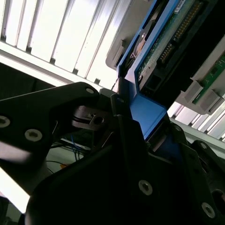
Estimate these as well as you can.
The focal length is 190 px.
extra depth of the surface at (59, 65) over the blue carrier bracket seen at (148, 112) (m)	0.189
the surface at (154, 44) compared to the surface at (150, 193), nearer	surface at (150, 193)
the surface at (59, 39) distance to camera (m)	0.293
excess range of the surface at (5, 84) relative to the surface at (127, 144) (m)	1.191
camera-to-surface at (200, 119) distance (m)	0.347
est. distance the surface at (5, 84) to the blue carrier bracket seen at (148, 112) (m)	1.375
